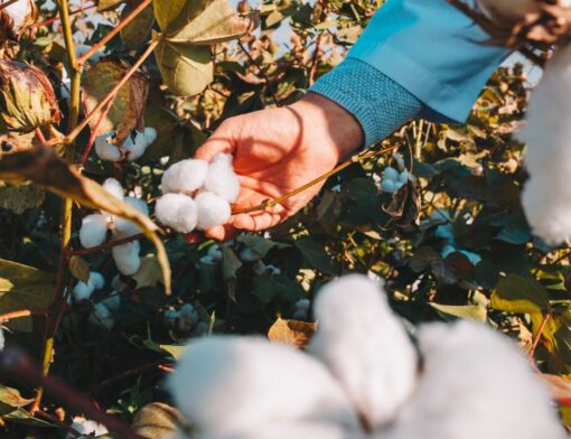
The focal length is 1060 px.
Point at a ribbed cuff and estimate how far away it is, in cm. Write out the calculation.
Location: (368, 97)
Endpoints: (326, 74), (408, 120)
Span in pixels = √((408 − 326)² + (120 − 74)²) = 94 px
Actual span ≈ 9.2 cm
Depth = focal length × actual span / span in pixels = 1060 × 9.2 / 94 = 103.7 cm
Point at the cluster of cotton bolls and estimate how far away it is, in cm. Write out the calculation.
Location: (116, 230)
Endpoints: (106, 179), (123, 273)
Span in pixels = √((123 − 106)² + (273 − 179)²) = 96 px
Actual span ≈ 8.1 cm
Depth = focal length × actual span / span in pixels = 1060 × 8.1 / 96 = 89.4 cm
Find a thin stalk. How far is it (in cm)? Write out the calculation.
Location: (315, 181)
Endpoints: (232, 213), (400, 143)
Span in pixels = √((400 − 232)² + (213 − 143)²) = 182 px
Actual span ≈ 15.2 cm
Depth = focal length × actual span / span in pixels = 1060 × 15.2 / 182 = 88.5 cm
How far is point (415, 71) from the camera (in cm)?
103.7
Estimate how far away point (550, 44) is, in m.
0.595
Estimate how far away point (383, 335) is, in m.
0.522
